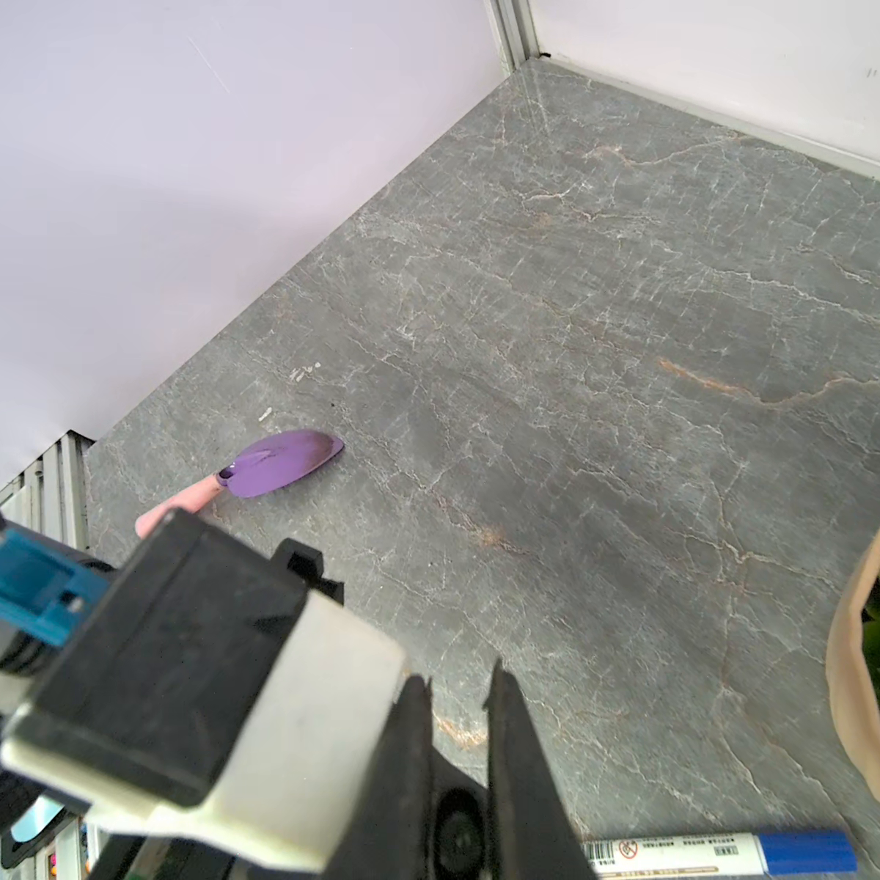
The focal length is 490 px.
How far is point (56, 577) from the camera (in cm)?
7.4
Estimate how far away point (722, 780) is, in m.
0.240
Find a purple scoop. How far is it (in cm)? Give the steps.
Location: (287, 456)
Endpoints: (225, 486), (328, 434)
Apparent span = √((328 − 225)² + (486 − 434)²) = 115 px
Real span ≈ 9.6 cm
Distance = focal length × real span ÷ apparent span = 490 × 9.6 ÷ 115 = 40.9 cm
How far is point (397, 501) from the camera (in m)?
0.386
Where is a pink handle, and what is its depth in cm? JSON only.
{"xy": [199, 493], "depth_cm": 44.2}
